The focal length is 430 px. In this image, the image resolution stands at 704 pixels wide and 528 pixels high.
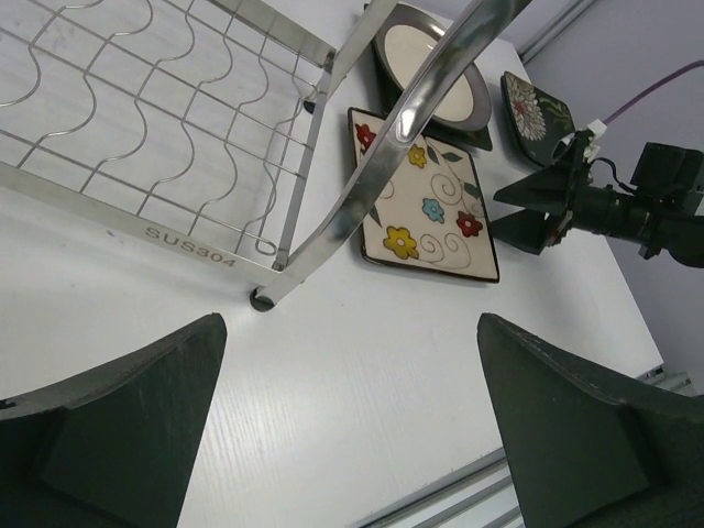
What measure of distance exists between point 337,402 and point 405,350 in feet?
0.328

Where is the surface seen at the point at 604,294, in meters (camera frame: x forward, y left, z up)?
(0.718, -0.419, -0.039)

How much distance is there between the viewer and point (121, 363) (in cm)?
9.8

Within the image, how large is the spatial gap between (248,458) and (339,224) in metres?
0.200

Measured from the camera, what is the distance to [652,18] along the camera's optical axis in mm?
775

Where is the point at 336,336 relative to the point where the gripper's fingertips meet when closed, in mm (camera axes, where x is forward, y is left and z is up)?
(270, 16, -46)

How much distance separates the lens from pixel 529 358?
106mm

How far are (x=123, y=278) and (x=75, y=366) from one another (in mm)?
73

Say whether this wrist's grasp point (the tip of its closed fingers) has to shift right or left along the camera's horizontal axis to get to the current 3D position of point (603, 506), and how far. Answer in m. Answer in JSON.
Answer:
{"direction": "right", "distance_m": 0.046}

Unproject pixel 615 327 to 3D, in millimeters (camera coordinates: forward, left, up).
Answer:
(700, -427, -92)

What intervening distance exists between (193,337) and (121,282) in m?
0.255

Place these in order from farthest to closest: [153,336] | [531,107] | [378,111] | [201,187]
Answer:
[531,107]
[378,111]
[201,187]
[153,336]

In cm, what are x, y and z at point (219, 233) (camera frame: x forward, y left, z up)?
(39.3, 12.3, 3.4)

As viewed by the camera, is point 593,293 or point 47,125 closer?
point 47,125

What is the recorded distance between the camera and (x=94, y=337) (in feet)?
1.022

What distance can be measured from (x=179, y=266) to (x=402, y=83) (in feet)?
1.327

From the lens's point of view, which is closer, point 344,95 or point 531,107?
point 344,95

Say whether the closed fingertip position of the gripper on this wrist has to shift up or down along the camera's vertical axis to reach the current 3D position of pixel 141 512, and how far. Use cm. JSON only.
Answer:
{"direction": "down", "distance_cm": 3.5}

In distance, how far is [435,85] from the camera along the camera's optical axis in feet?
0.768

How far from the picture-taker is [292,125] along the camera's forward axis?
1.579 feet

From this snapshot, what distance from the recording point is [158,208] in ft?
1.215

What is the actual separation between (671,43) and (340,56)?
673 mm

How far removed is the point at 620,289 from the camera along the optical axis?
75.6 centimetres

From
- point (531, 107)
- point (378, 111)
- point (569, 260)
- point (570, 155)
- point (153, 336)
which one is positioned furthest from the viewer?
point (531, 107)

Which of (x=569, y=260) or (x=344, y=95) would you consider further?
(x=569, y=260)

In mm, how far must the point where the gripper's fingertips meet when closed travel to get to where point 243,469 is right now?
245

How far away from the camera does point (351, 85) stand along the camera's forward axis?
571 mm
